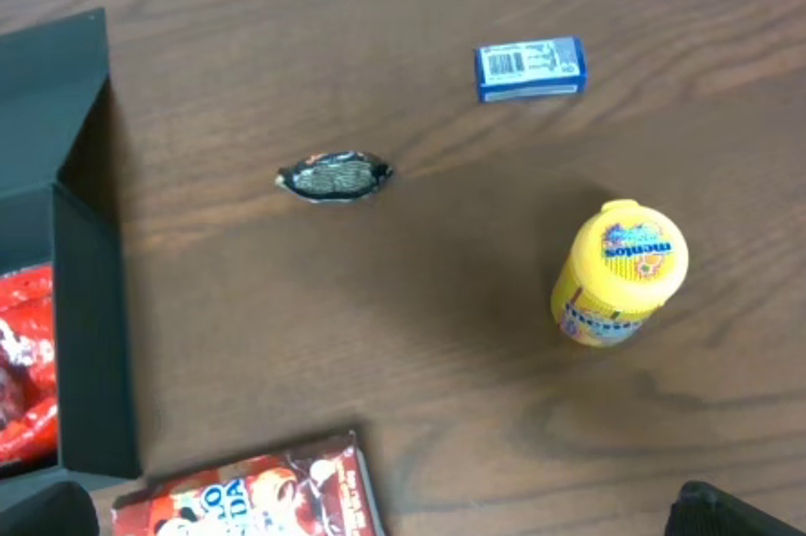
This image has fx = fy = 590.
grip width for the can @ (623, 272): 0.06 m
